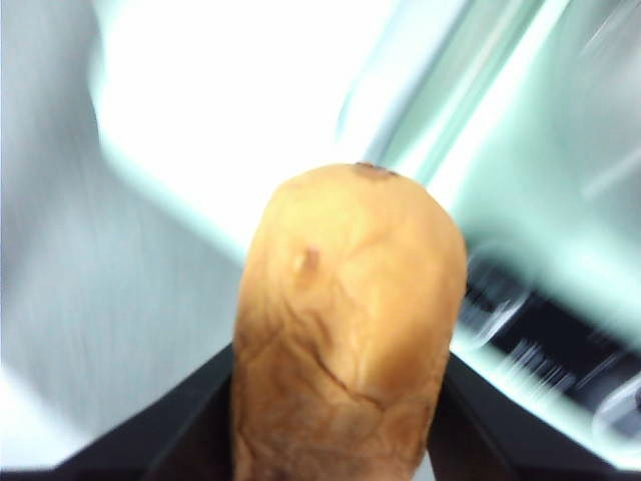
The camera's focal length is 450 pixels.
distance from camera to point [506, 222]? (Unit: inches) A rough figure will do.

9 inches

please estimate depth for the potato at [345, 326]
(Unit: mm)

75 millimetres

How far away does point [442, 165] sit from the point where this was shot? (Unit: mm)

226 millimetres

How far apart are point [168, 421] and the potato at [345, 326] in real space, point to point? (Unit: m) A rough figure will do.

0.04 metres

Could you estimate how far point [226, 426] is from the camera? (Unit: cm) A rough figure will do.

10 centimetres

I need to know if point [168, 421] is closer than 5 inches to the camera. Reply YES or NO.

YES

